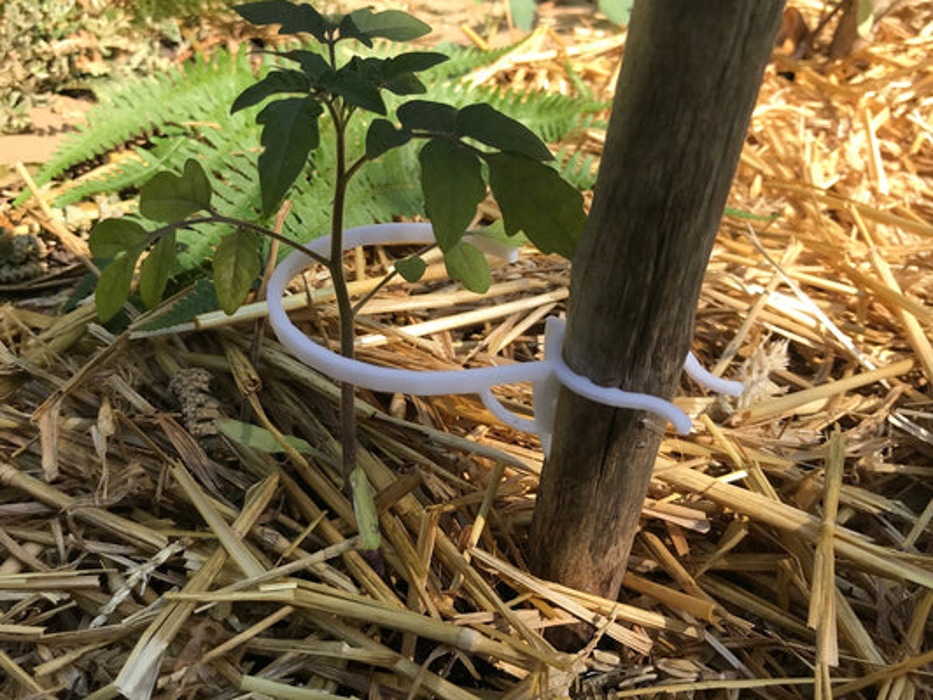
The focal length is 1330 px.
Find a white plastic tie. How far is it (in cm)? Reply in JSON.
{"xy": [475, 375], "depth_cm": 41.1}
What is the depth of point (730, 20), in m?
0.35
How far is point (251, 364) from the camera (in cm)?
52.6
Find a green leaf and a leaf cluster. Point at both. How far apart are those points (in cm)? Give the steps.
Green leaf: at (286, 146), depth ≈ 35.2 cm
Leaf cluster: at (163, 247), depth ≈ 39.7 cm
Difference across the image ≈ 4.9 cm
Depth difference = 39.7 − 35.2 = 4.5 cm
Straight-line distance = √(difference across the image² + depth difference²) = √(4.9² + 4.5²) = 6.7 cm
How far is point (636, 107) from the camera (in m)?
0.37
